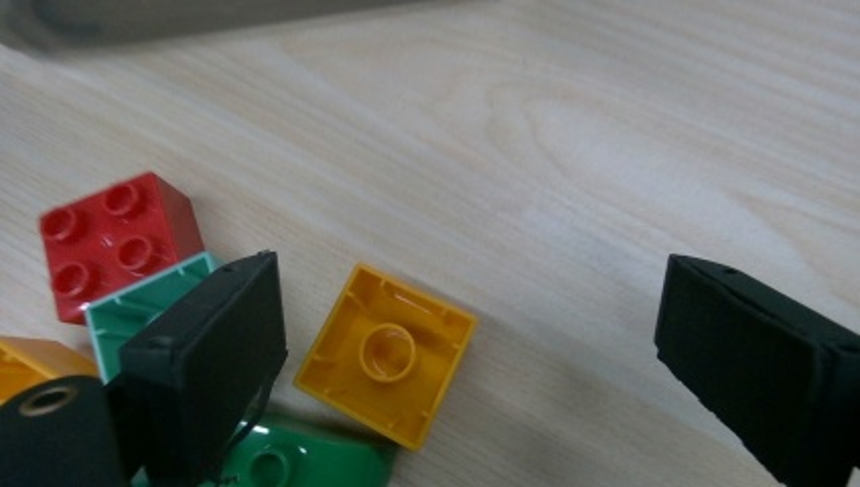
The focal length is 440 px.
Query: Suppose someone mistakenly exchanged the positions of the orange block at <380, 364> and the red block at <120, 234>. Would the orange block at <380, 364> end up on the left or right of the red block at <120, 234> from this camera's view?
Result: Left
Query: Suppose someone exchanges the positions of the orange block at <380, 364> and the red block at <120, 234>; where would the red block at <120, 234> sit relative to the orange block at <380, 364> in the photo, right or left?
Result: Right
